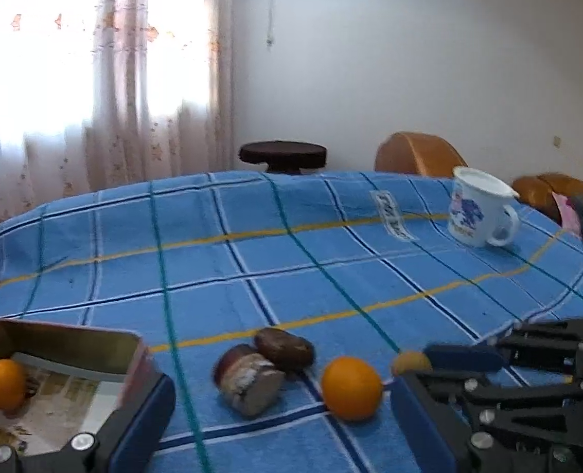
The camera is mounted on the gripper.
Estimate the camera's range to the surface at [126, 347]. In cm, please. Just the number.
16.1
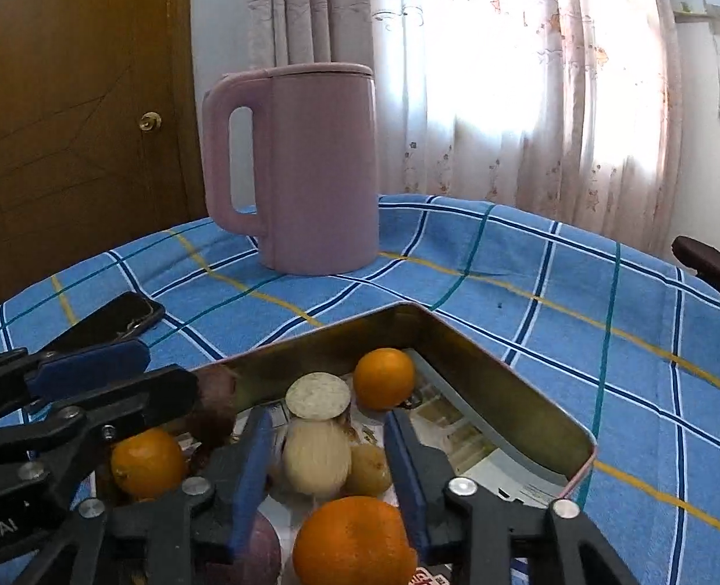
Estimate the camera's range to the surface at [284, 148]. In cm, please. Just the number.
31.5
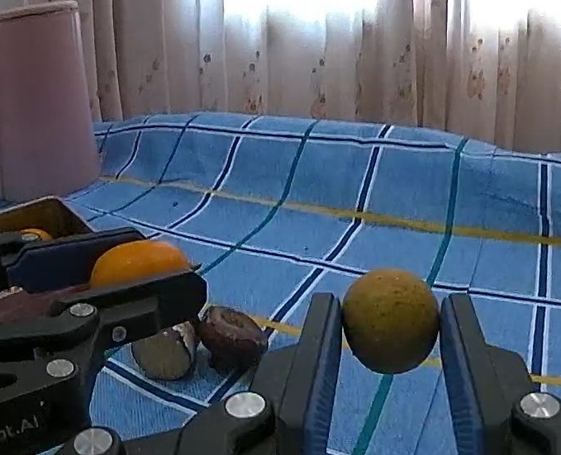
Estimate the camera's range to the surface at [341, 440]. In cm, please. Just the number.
21.7
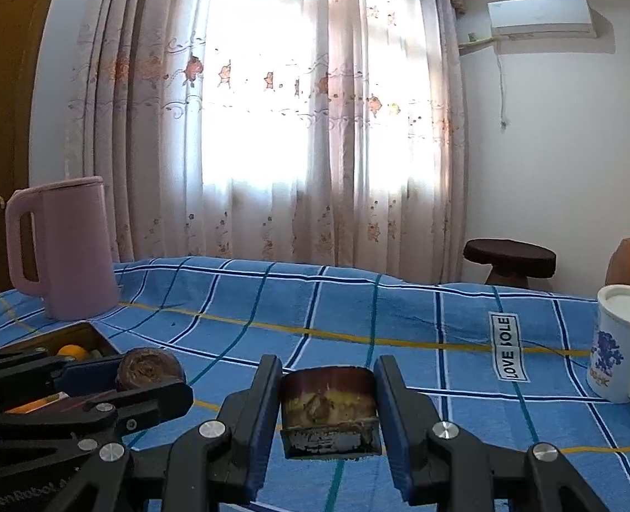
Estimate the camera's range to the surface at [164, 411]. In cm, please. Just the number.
13.2
